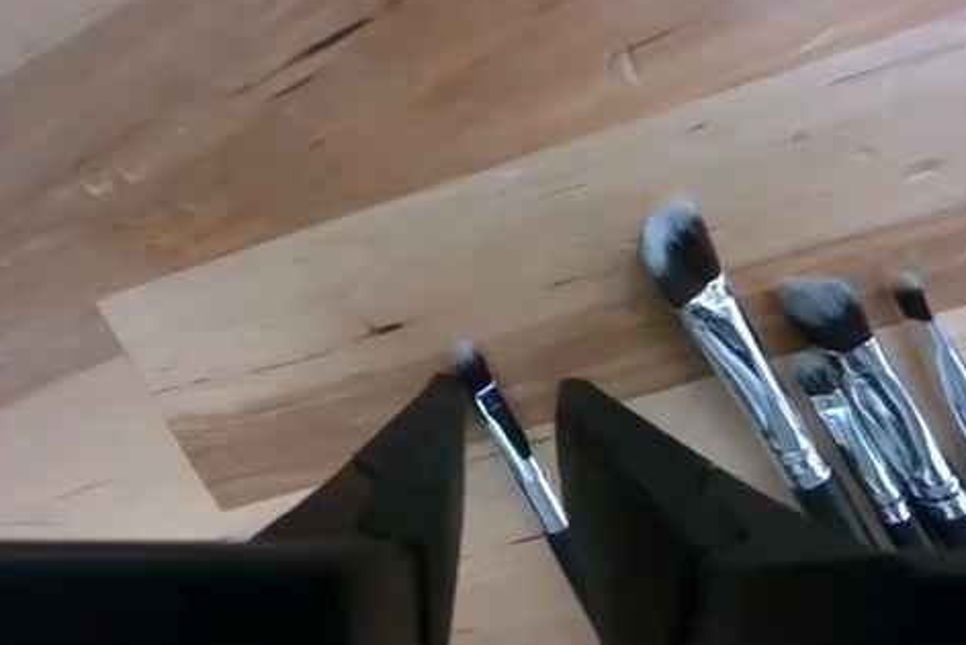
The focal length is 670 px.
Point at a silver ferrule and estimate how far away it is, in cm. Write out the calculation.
Pixel: (715, 320)
Endpoints: (699, 293), (808, 487)
Span in the image = √((808 - 699)² + (487 - 293)²) = 223 px
Real span ≈ 3.4 cm
Depth = focal length × real span / span in the image = 670 × 3.4 / 223 = 10.2 cm
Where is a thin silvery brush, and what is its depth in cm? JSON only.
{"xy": [678, 252], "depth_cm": 9.6}
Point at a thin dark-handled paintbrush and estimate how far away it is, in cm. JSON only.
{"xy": [819, 302], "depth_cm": 9.8}
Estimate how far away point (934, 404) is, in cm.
10.4
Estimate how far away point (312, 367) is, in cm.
10.3
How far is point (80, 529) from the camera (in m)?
0.112
